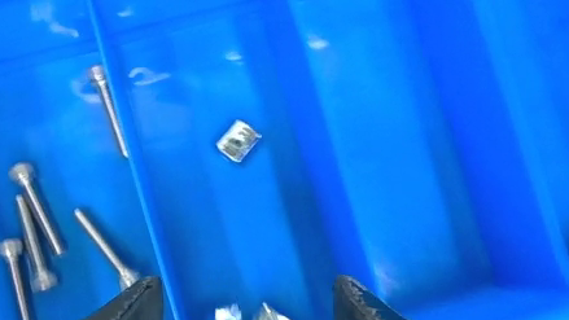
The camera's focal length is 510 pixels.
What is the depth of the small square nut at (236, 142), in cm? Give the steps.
Physical size ≈ 2.0 cm
Opposite edges: (225, 156), (250, 127)
Size in the image = √((250 − 225)² + (156 − 127)²) = 38 px
Depth = focal length × physical size ÷ size in the image = 510 × 2.0 ÷ 38 = 26.8 cm
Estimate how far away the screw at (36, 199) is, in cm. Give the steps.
Physical size ≈ 4.7 cm
Opposite edges: (16, 163), (64, 246)
Size in the image = √((64 − 16)² + (246 − 163)²) = 96 px
Depth = focal length × physical size ÷ size in the image = 510 × 4.7 ÷ 96 = 25.0 cm
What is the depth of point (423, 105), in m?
0.274
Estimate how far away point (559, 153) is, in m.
0.276
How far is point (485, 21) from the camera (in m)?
0.224
